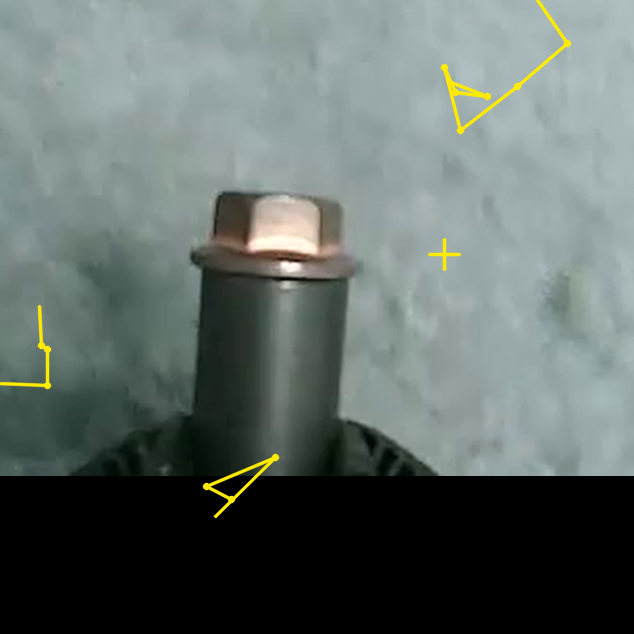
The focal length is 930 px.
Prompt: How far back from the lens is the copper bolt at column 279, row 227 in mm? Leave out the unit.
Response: 114

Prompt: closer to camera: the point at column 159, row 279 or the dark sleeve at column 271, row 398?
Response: dark sleeve at column 271, row 398

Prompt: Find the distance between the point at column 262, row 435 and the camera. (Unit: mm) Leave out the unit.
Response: 113

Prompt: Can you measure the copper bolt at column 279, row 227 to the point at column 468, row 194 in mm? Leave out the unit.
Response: 145

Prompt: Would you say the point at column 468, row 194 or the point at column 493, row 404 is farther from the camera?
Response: point at column 468, row 194

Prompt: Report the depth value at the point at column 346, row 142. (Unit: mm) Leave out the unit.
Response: 253

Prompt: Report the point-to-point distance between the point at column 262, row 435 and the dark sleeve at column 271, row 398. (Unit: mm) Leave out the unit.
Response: 5

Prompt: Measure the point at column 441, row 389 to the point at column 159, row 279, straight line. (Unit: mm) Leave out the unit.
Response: 68

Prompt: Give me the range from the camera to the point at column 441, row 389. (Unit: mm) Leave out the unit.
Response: 209

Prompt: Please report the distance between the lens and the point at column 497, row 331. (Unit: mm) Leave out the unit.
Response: 223

